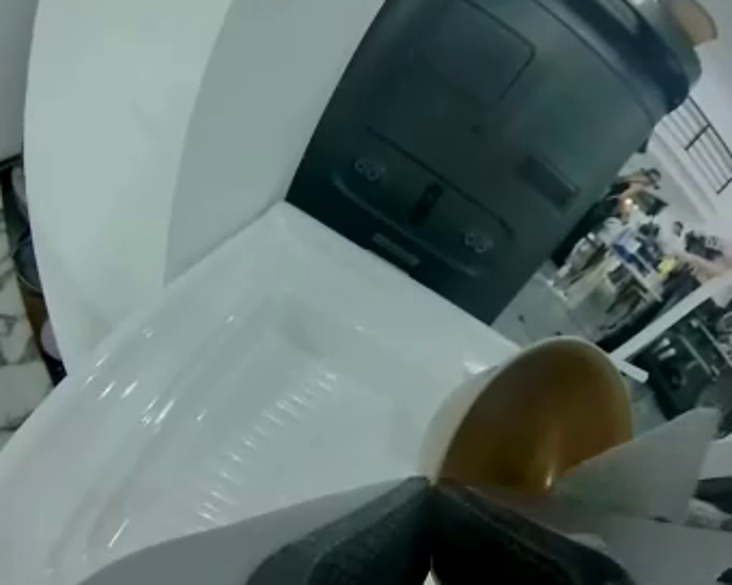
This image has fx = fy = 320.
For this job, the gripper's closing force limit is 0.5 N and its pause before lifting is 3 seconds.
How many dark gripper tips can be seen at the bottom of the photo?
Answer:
There are two dark gripper tips.
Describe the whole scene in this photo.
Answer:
A gripper with dark tips is next to a cup-like object with a shiny brown inside, over a glossy white surface with ridges. A large dark appliance-like object stands behind it. In the background on the right is a cluttered room that seems to have people in it.
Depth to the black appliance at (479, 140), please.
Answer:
18.8 in
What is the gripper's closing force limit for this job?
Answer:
The closing force limit is 0.5 N.
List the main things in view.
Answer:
In view are two gripper fingers, a cup-like object with a brown inside, a glossy white ridged surface, a large dark appliance-like object, curved white panels and a cluttered room in the background.
